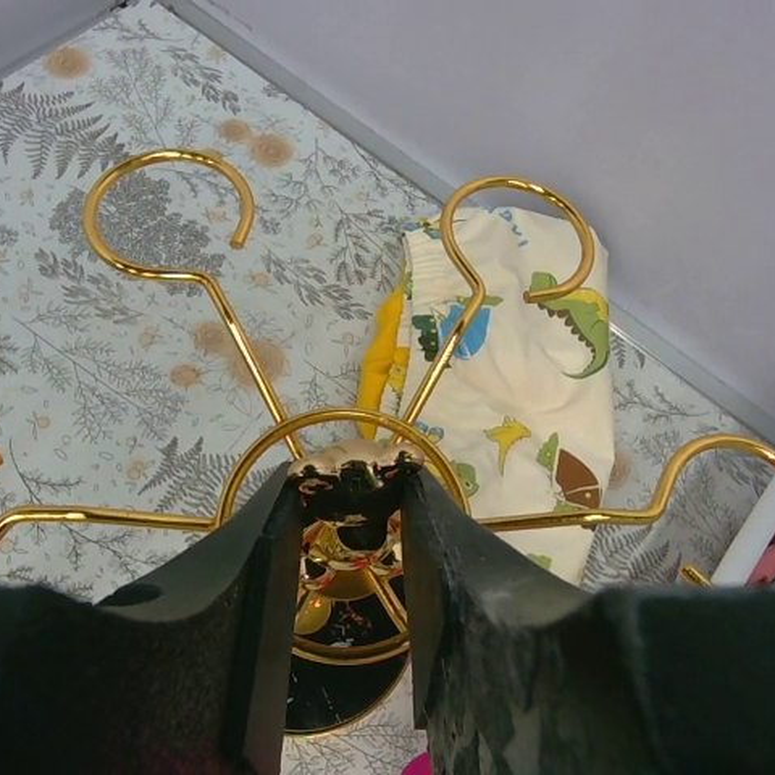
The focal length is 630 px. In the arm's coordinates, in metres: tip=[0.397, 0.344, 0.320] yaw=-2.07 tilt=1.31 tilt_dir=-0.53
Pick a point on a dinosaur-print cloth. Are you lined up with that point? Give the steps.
Dinosaur-print cloth: at (517, 412)
Going straight down, the gripper lands at: (353, 473)
Offset right in the picture: about 0.151 m
Offset up in the picture: about 0.136 m
Picture right, in the arm's axes = (cos(yaw), sin(yaw)) = (cos(-2.07), sin(-2.07)) = (-0.479, -0.878)
Picture up, in the arm's axes = (-sin(yaw), cos(yaw)) = (0.878, -0.479)
Move = offset right * picture right + offset up * picture up = 0.151 * (-0.479, -0.878) + 0.136 * (0.878, -0.479) = (0.047, -0.198) m
New position = tip + move = (0.397, 0.344) + (0.047, -0.198) = (0.444, 0.146) m
Length of the move = sqrt(0.047^2 + (-0.198)^2) = 0.204 m
Lined up (within 0.02 m)? 0.204 >= 0.02, so no
